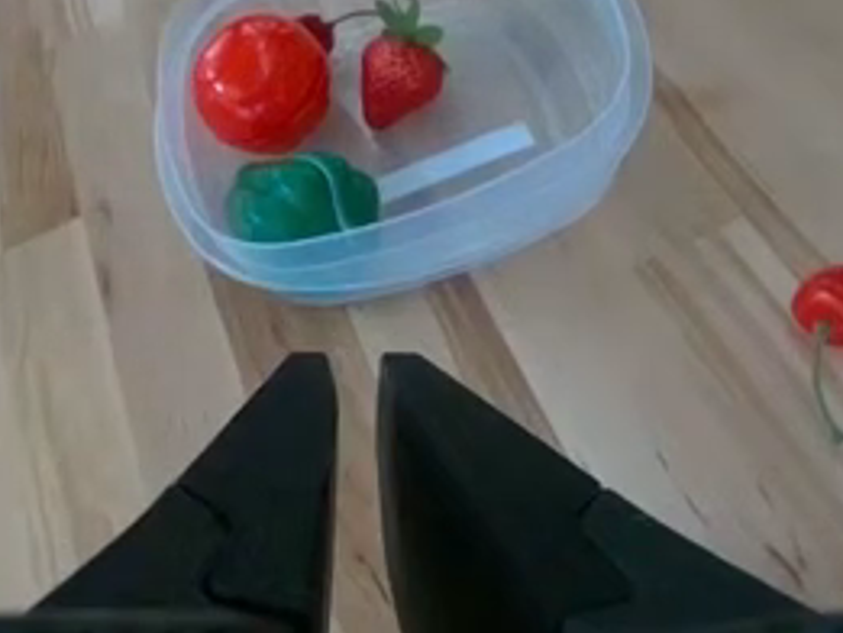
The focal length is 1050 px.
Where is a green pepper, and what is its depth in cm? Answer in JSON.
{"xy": [301, 198], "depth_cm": 35.7}
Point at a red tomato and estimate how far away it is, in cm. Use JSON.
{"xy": [263, 72], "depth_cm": 39.6}
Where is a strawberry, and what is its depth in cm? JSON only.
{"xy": [402, 59], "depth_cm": 39.5}
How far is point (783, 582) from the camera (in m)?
0.271
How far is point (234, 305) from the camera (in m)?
0.385
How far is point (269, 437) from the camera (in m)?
0.083
